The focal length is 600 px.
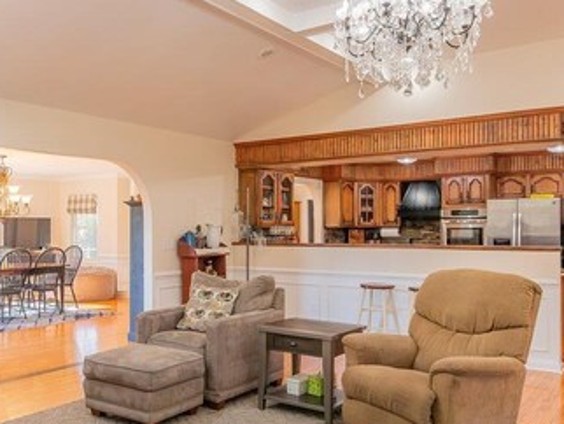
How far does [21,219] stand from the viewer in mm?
11137

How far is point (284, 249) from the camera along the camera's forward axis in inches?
289

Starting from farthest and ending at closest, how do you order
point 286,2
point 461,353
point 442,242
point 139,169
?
point 442,242
point 139,169
point 286,2
point 461,353

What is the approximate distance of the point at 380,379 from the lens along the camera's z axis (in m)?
3.52

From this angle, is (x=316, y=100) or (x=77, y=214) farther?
(x=77, y=214)

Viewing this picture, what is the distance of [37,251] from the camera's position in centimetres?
991

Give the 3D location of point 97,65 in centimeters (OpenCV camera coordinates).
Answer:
(-155, -122, 489)

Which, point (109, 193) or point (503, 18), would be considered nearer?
point (503, 18)

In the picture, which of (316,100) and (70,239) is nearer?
(316,100)

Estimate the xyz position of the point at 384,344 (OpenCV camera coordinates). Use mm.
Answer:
(641, 855, 3983)

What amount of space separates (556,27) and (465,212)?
373cm

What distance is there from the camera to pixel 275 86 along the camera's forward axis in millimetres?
6468

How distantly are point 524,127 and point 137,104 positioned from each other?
12.1 feet

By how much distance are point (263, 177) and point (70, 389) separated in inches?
155

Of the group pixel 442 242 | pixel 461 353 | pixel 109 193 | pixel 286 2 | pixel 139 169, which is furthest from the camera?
pixel 109 193

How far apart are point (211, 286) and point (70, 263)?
5.49m

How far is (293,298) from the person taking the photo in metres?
7.31

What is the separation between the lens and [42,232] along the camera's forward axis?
451 inches

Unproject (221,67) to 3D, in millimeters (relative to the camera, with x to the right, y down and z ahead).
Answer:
(-583, -1349, 5615)

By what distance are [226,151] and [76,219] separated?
5.71 metres

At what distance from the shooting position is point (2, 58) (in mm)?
4372

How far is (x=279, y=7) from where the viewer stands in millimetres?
4931

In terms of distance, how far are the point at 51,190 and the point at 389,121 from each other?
26.4 ft
